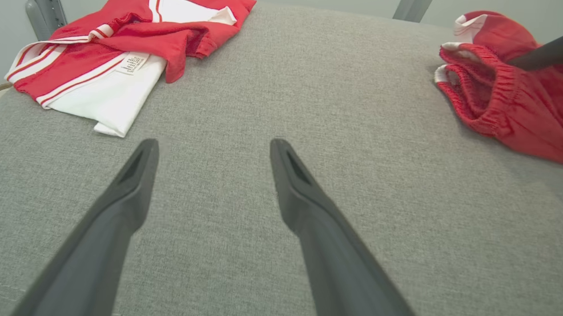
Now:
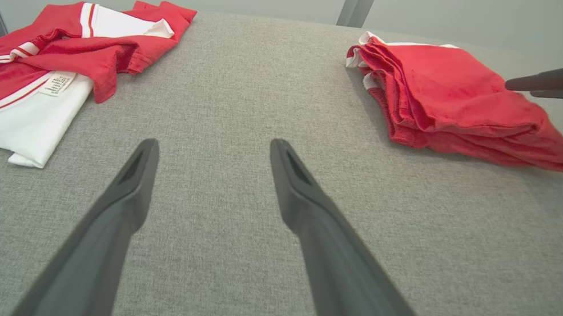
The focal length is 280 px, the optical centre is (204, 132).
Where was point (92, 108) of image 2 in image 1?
[163, 87]
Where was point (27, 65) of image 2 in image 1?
[102, 46]
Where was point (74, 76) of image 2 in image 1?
[147, 57]
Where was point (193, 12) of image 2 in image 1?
[252, 2]
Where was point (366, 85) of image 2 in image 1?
[437, 78]
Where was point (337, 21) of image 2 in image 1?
[393, 16]
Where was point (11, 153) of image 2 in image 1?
[95, 122]
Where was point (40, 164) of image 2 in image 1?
[122, 134]
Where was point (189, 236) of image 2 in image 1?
[259, 209]
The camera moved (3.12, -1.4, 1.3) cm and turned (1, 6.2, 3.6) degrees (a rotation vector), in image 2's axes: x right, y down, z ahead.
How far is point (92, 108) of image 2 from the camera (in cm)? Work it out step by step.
In image 1: (163, 87)
Lens distortion: small
Without the rotation = (163, 87) rotated by (-1, -6.2, -3.6) degrees = (129, 95)
Parallax in x = 129 − 92 = 37 px
Pixels from centre = 129 − 204 = -75 px
Depth = (focal length × move right − pixels from centre × move ahead) ÷ parallax = (280 × 3.12 − (-75) × 1.3) ÷ 37 = (873.6 − (-97.5)) ÷ 37 = 971.1 ÷ 37 = 26.2 cm
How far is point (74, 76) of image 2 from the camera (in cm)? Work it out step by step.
In image 1: (147, 57)
Lens distortion: small
Without the rotation = (147, 57) rotated by (-1, -6.2, -3.6) degrees = (110, 65)
Parallax in x = 110 − 74 = 36 px
Pixels from centre = 110 − 204 = -94 px
Depth = (focal length × move right − pixels from centre × move ahead) ÷ parallax = (280 × 3.12 − (-94) × 1.3) ÷ 36 = (873.6 − (-122.2)) ÷ 36 = 995.8 ÷ 36 = 27.7 cm
